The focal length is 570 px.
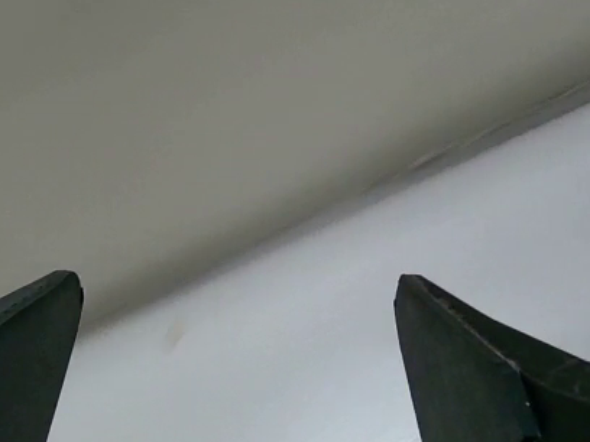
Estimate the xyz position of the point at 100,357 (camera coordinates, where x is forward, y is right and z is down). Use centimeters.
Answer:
(70.1, -24.6, 17.3)

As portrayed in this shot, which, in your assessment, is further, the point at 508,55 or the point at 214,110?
the point at 508,55

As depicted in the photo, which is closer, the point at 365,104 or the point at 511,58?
the point at 365,104

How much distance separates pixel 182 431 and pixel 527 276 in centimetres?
41.0

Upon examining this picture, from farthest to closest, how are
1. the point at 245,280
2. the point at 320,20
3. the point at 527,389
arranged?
the point at 245,280, the point at 320,20, the point at 527,389

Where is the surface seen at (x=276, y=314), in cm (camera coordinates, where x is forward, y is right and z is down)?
(67.4, -2.2, 11.1)

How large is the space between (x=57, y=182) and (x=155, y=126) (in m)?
0.111

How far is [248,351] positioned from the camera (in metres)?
0.655

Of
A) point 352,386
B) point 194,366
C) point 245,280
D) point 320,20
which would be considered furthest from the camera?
point 245,280

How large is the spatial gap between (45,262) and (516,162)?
0.567 meters

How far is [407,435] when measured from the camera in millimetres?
559

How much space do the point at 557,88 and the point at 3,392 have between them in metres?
0.801

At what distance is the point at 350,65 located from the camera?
593 mm

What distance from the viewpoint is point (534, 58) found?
70.7 cm

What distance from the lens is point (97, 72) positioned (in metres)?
0.479

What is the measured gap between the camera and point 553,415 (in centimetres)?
7.0

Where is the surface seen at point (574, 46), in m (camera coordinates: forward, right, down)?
(0.723, 0.345, -0.215)

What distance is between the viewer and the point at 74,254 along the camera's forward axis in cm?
61.5

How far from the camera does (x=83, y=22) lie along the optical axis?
0.444 meters

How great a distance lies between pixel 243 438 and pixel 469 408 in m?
0.544

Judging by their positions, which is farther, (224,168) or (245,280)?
(245,280)

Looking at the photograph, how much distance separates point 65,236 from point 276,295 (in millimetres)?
254

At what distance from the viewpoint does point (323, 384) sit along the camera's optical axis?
0.610 metres
